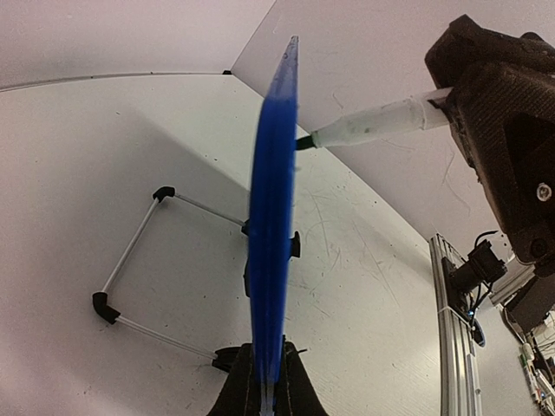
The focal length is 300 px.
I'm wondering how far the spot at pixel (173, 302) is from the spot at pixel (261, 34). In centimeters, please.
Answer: 74.9 centimeters.
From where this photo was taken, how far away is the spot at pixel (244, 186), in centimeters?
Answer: 41.3 centimeters.
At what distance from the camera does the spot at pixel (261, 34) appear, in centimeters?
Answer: 73.1 centimeters.
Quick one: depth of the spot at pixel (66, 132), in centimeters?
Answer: 28.6 centimeters.
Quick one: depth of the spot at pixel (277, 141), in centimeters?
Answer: 4.4 centimeters.
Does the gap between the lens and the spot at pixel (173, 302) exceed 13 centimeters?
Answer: Yes.
